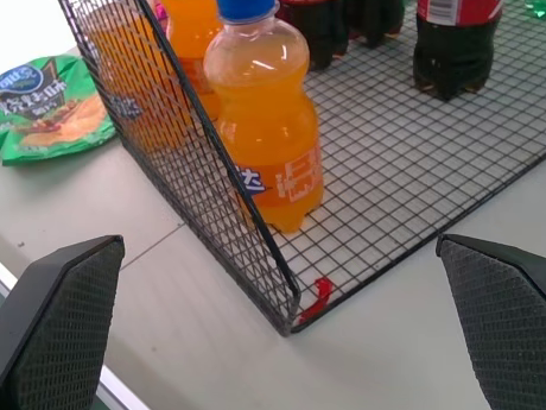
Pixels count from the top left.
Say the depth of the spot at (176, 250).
32.8 cm
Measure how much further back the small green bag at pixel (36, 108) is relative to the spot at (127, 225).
11.6 cm
